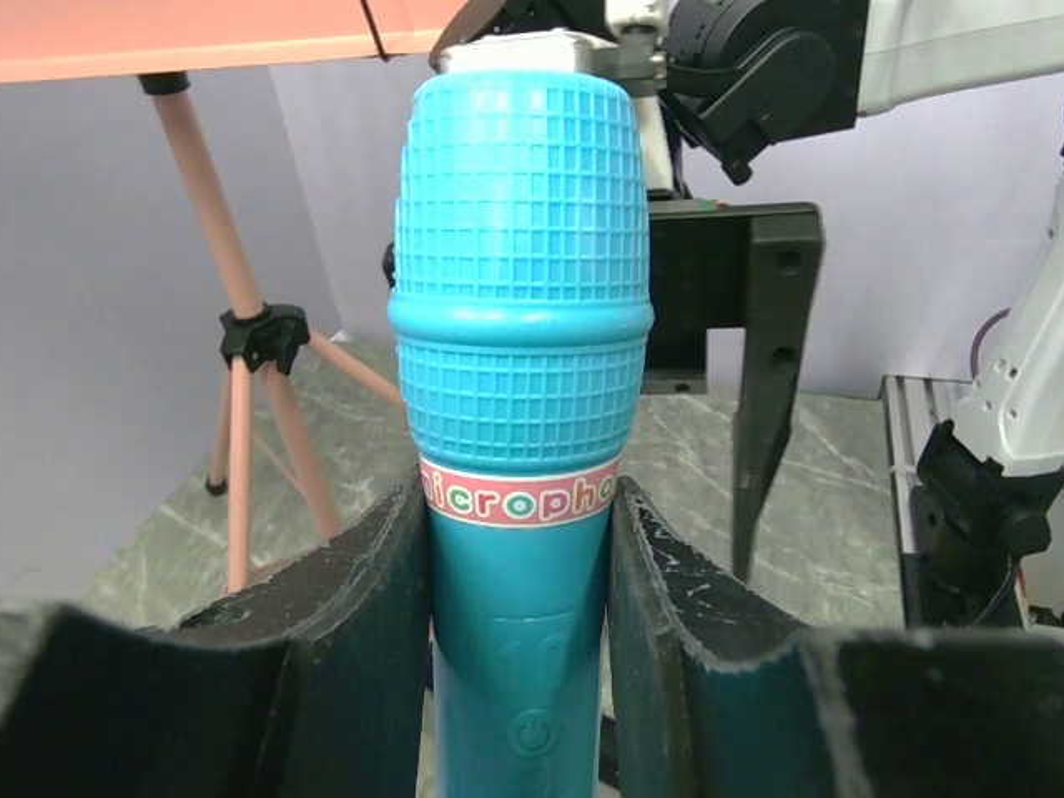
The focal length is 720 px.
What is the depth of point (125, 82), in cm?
64.1
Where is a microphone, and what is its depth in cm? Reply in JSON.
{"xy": [517, 303], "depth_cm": 10.3}
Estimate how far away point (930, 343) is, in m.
0.783
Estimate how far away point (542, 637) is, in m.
0.121
